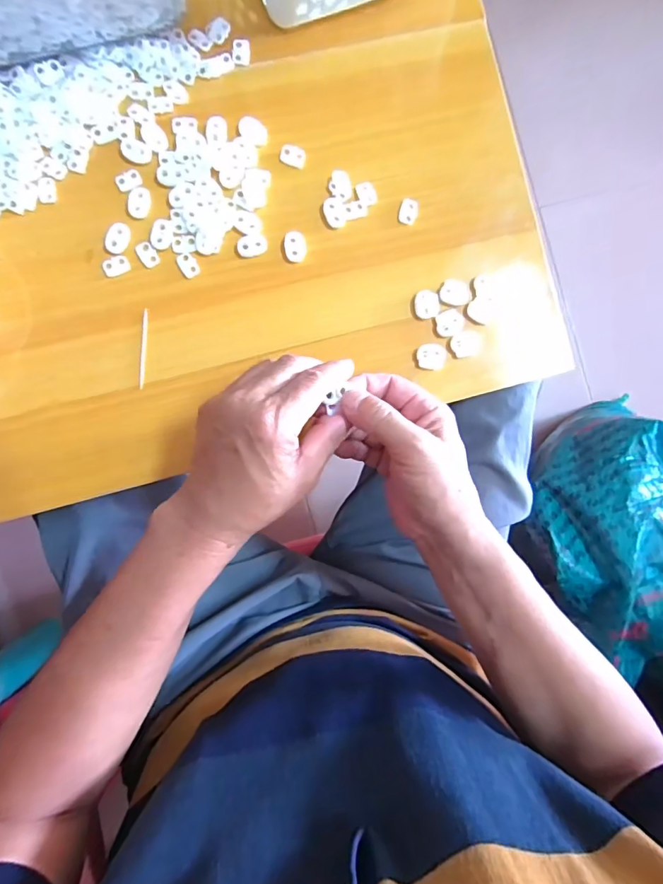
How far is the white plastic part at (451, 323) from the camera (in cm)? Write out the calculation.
Endpoints: (434, 323), (465, 323)
Physical span ≈ 2.5 cm
Apparent span = 465 − 434 = 31 px
Focal length ≈ 460 px
Depth = focal length × physical span / apparent span = 460 × 2.5 / 31 = 37.1 cm
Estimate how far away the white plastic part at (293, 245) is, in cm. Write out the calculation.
Endpoints: (295, 231), (295, 263)
Physical span ≈ 2.6 cm
Apparent span = 263 − 231 = 32 px
Depth = focal length × physical span / apparent span = 460 × 2.6 / 32 = 37.4 cm
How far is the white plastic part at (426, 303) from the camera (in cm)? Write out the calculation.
Endpoints: (426, 289), (426, 320)
Physical span ≈ 2.5 cm
Apparent span = 320 − 289 = 31 px
Depth = focal length × physical span / apparent span = 460 × 2.5 / 31 = 37.1 cm
